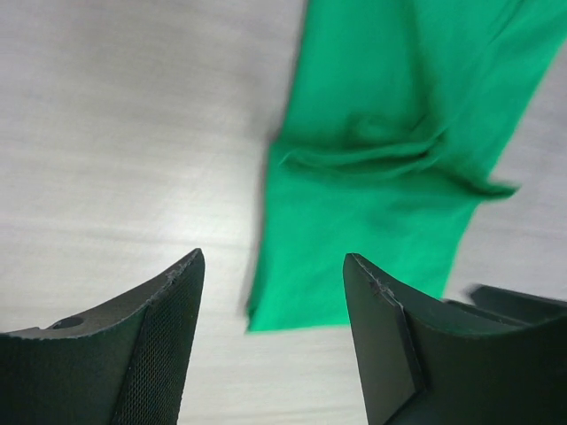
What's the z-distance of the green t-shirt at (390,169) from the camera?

27.2 cm.

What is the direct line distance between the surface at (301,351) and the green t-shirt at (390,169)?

19.6 cm.

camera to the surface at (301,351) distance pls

34.1 cm.

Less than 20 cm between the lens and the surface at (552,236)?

No.

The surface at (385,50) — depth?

24.2 cm.

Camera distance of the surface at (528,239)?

36.5 cm.

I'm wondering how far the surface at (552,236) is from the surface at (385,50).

29.2 cm.

